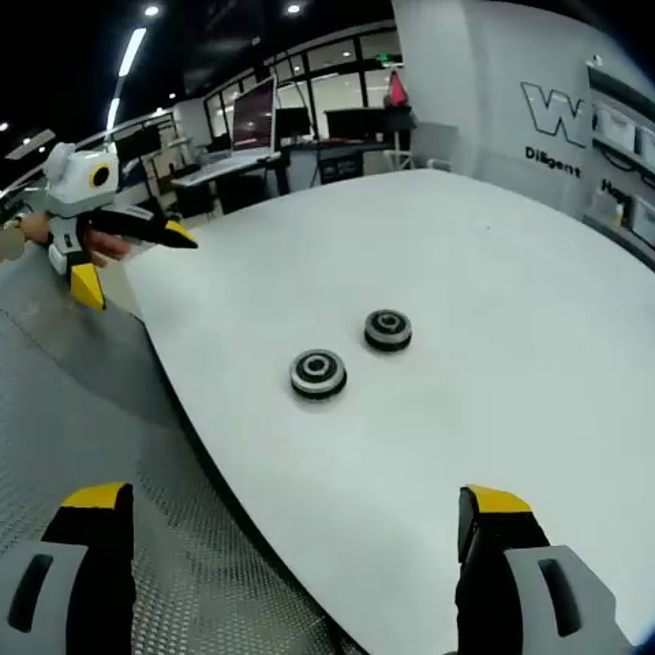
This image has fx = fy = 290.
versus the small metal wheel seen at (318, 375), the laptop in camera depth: farther
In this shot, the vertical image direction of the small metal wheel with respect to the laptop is down.
